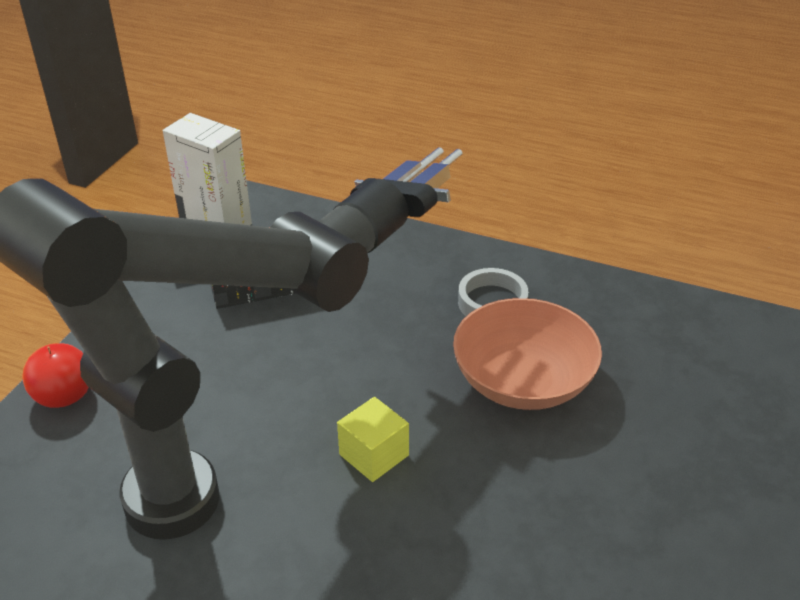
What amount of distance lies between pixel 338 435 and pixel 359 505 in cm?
8.3

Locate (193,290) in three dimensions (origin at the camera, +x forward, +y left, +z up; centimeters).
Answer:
(133.1, 28.7, 1.3)

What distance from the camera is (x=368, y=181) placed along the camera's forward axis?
3.538 ft

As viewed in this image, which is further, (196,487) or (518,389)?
(518,389)

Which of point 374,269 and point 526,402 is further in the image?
point 374,269

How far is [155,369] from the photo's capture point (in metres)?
0.875

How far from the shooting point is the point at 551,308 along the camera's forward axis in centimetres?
121.9

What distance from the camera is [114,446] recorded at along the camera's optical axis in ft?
3.656

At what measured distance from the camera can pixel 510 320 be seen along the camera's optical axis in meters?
1.233

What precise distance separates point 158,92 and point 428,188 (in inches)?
93.32

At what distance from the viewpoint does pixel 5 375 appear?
2186mm

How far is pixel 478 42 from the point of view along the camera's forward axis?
3.494 meters

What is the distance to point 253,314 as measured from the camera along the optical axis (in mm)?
1292

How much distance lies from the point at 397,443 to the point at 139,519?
28.6 cm

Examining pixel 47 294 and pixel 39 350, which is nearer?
pixel 47 294

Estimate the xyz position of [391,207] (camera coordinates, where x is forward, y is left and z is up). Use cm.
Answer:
(104.8, 0.9, 10.1)

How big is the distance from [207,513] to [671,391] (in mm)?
574
